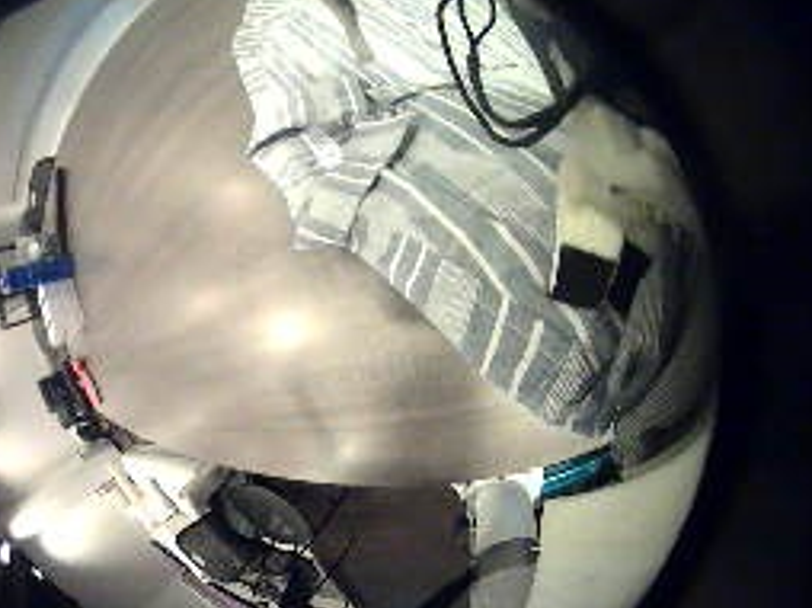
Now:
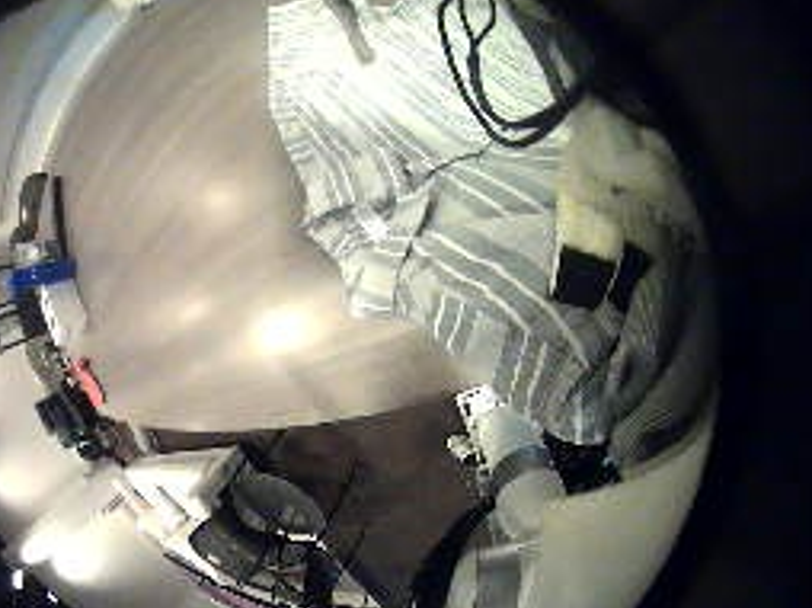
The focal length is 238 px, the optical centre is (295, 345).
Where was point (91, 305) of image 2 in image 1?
[88, 307]
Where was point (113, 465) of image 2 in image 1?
[110, 447]
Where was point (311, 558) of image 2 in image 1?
[295, 568]
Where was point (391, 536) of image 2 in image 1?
[378, 552]
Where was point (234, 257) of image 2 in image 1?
[231, 296]
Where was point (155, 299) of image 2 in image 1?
[148, 320]
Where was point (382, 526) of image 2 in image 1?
[369, 542]
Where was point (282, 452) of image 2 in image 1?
hidden
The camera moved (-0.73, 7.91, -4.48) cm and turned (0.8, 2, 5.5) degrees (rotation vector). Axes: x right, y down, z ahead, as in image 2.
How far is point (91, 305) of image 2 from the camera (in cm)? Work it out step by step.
In image 1: (88, 307)
Lens distortion: too large to triangulate
Estimated depth ≈ 57.9 cm
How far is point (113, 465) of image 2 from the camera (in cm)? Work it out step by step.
In image 1: (110, 447)
Lens distortion: too large to triangulate
Estimated depth ≈ 329.9 cm
